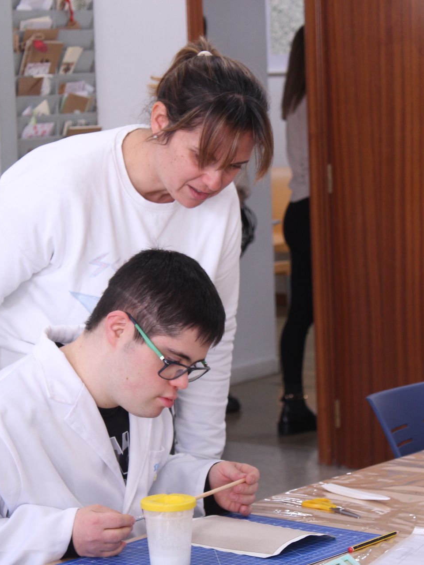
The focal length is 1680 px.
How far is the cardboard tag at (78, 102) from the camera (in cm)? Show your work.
Edge pixels: (62, 102), (92, 102)
Physical size across the view ≈ 10.8 cm
Apparent size = 92 − 62 = 30 px
Distance = focal length × physical size ÷ apparent size = 1680 × 10.8 ÷ 30 = 604.8 cm
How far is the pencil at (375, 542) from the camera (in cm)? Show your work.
Edge pixels: (347, 551), (397, 532)
Physical size across the view ≈ 10.6 cm
Apparent size = √((397 − 347)² + (551 − 532)²) = 53 px
Distance = focal length × physical size ÷ apparent size = 1680 × 10.6 ÷ 53 = 336.0 cm
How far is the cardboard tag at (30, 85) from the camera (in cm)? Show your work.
Edge pixels: (17, 86), (41, 86)
Physical size across the view ≈ 8.8 cm
Apparent size = 41 − 17 = 24 px
Distance = focal length × physical size ÷ apparent size = 1680 × 8.8 ÷ 24 = 616.0 cm
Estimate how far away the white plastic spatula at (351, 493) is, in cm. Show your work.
Edge pixels: (321, 484), (388, 500)
Physical size across the view ≈ 16.4 cm
Apparent size = √((388 − 321)² + (500 − 484)²) = 69 px
Distance = focal length × physical size ÷ apparent size = 1680 × 16.4 ÷ 69 = 399.3 cm
